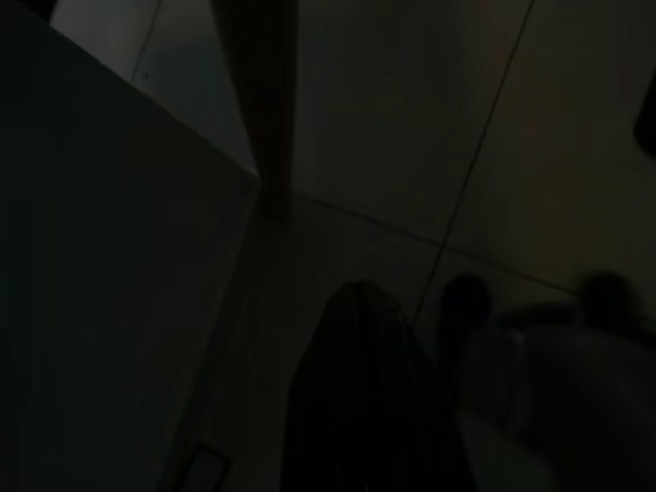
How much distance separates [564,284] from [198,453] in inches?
24.95

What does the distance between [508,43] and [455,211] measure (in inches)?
10.74

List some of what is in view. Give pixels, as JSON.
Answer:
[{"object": "tiled floor", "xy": [410, 153]}]

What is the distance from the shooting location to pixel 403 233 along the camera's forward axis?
2.106ft

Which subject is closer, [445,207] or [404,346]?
[404,346]

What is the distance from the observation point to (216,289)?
639mm

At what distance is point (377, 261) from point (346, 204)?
102 millimetres

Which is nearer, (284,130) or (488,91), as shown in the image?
(284,130)

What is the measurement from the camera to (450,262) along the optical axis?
2.096 ft

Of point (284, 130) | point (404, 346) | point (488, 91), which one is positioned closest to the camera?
point (404, 346)

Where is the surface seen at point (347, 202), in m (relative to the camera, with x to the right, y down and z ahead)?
(0.032, -0.069, 0.652)

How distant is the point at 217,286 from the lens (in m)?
0.639

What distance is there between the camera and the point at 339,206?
25.74 inches

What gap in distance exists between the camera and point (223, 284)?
25.65 inches

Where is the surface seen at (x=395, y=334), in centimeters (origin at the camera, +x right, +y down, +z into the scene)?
(1.3, 1.7, 7.8)

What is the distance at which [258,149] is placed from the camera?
1.314 feet

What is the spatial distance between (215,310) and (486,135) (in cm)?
50.4

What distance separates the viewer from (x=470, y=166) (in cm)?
63.5
